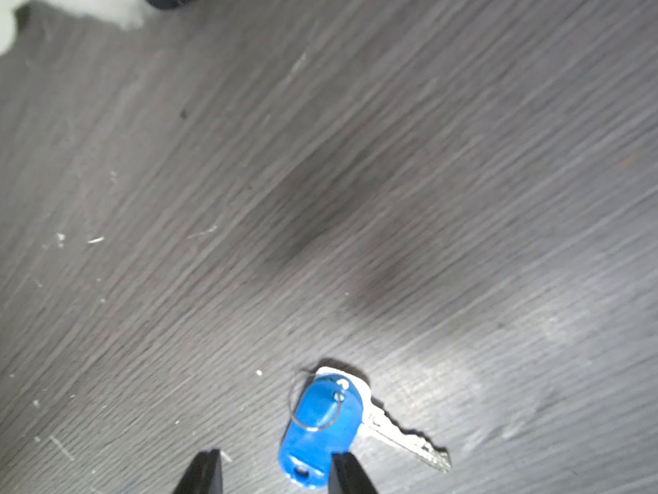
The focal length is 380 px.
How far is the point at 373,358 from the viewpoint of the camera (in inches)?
5.08

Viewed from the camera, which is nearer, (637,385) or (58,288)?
(637,385)

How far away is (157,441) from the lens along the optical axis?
15.7 cm

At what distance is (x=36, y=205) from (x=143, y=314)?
0.061 metres

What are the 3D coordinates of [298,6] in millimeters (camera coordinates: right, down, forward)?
(-9, -64, 108)

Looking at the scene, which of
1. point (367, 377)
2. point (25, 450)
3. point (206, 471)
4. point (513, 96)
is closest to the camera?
point (206, 471)

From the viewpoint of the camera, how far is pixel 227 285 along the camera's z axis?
0.133 metres

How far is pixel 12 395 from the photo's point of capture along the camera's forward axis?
171 mm

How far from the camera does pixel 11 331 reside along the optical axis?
6.30 inches

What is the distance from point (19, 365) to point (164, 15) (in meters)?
0.164

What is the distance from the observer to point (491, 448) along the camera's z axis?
12.9 centimetres

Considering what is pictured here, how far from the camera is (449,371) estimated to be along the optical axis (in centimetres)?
12.5

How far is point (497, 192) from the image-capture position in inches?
4.36

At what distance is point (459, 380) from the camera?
0.125m

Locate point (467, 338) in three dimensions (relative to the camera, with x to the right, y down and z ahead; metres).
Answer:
(0.042, 0.026, 0.122)

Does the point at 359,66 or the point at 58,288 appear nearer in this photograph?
the point at 359,66

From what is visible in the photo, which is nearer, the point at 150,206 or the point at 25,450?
the point at 150,206

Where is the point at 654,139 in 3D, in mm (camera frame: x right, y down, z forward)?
(78, -24, 102)

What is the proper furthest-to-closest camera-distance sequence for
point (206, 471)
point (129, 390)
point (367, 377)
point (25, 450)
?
point (25, 450)
point (129, 390)
point (367, 377)
point (206, 471)

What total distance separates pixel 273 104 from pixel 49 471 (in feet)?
0.684

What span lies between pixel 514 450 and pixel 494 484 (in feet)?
0.046

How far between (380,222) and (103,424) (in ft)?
0.503

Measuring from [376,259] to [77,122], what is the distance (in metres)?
0.117
